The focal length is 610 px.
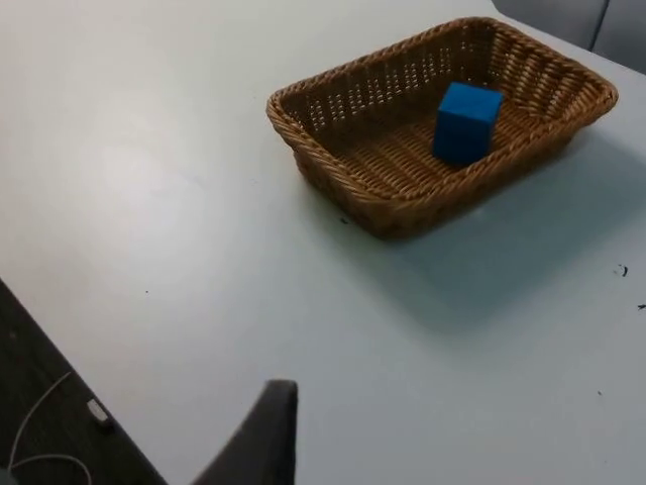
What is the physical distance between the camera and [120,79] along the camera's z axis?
2.204 ft

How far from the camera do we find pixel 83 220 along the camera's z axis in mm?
524

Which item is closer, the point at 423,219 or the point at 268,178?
the point at 423,219

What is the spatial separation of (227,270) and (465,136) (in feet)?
0.766

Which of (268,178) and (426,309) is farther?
(268,178)

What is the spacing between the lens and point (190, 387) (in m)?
0.418

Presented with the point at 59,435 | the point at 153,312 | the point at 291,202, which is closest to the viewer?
the point at 153,312

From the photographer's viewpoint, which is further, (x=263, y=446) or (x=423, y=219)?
(x=423, y=219)

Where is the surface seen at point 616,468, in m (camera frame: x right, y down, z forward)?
(0.182, 0.129, 0.386)

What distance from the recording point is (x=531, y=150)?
50.1cm

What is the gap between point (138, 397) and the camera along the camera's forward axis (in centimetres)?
41.2

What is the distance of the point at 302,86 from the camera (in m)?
0.551

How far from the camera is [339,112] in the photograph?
0.582 meters

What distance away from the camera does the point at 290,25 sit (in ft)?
2.489

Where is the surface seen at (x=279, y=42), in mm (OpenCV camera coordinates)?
(-51, -257, 730)

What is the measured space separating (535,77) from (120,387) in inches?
18.72

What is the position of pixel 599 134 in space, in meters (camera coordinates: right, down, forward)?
(0.278, -0.127, 0.624)

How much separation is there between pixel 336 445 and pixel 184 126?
14.45 inches

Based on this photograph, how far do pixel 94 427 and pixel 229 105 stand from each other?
82.3 centimetres

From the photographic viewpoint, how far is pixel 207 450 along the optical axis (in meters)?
0.388

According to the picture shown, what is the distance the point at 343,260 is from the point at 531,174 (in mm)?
210

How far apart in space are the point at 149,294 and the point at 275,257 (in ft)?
0.333

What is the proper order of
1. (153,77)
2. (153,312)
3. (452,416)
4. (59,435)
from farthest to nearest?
(59,435)
(153,77)
(153,312)
(452,416)
